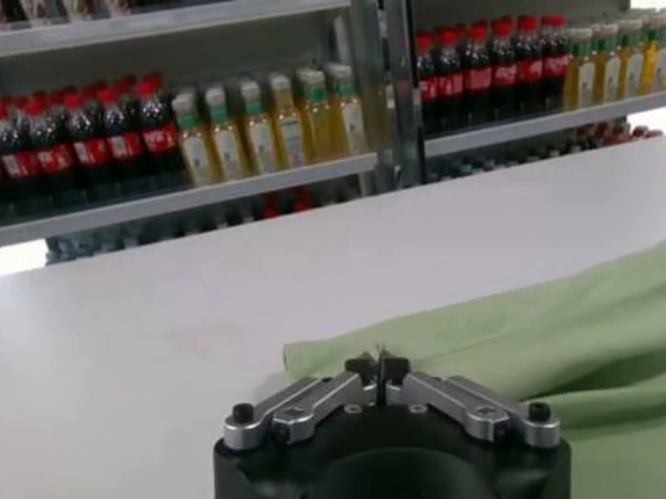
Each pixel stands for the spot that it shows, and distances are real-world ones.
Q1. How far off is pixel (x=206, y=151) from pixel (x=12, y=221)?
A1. 0.440 m.

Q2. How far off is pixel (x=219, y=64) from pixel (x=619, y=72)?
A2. 1.059 m.

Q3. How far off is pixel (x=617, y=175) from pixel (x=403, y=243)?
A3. 0.279 m.

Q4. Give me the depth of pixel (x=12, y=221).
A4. 0.979 m.

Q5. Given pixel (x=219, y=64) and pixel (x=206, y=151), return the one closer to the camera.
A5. Pixel (x=206, y=151).

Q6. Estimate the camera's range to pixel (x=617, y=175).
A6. 0.496 m.

